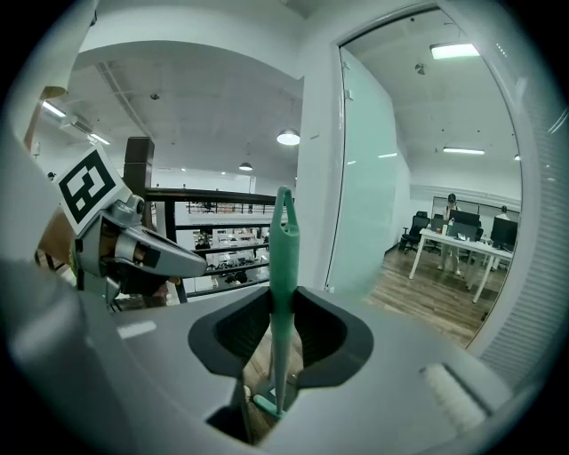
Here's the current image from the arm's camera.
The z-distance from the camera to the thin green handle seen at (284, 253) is 0.09 meters.
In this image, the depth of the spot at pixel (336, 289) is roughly 0.90 meters.
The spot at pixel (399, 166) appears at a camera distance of 2.86 meters.
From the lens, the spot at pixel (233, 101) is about 2.61 meters away.
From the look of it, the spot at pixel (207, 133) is 3.98 meters from the camera.
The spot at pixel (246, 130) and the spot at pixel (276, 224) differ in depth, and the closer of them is the spot at pixel (276, 224).
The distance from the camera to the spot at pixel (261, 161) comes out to 5.60 meters.
